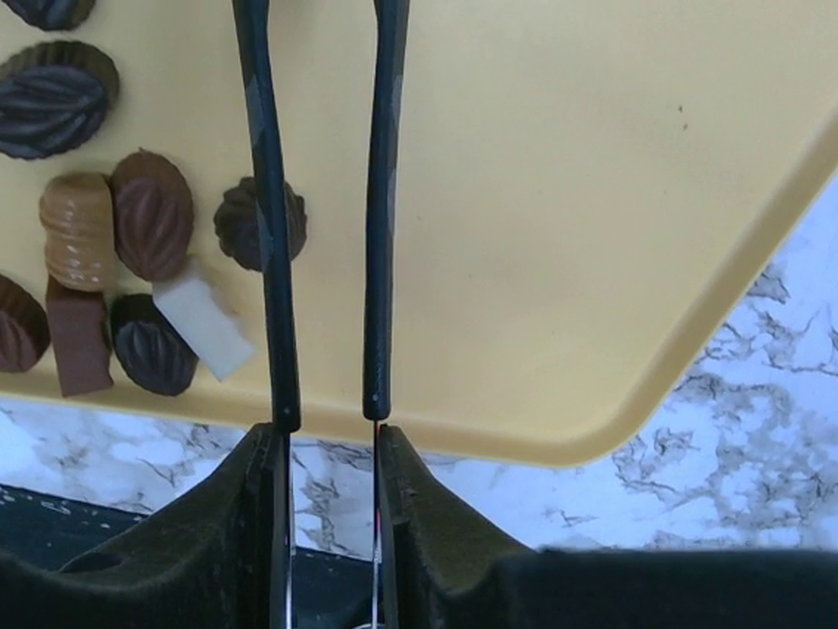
<question>Where, right or left, would the marble be in a top-bottom flipped copy of the picture?</question>
<answer>right</answer>
<question>Which half of the photo should I crop off to remove the marble, left or right?</question>
<answer>right</answer>
